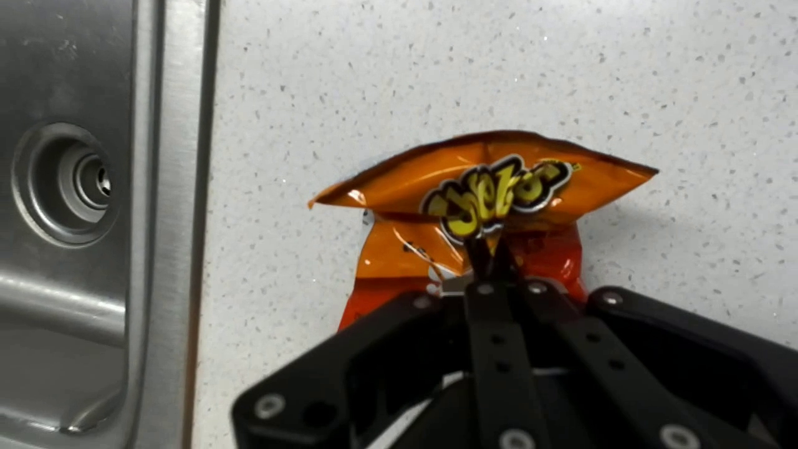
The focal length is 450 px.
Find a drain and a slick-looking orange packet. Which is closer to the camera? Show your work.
Drain: pixel (62, 173), depth ≈ 44.7 cm
Slick-looking orange packet: pixel (491, 184), depth ≈ 14.1 cm
Depths: 14.1 < 44.7
Answer: slick-looking orange packet
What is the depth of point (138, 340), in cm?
27.3
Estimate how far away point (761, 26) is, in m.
0.189
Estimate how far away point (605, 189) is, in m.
0.142
